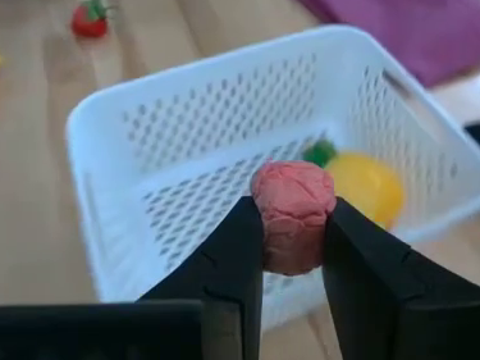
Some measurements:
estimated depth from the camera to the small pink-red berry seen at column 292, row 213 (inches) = 4
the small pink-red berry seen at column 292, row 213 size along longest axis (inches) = 1
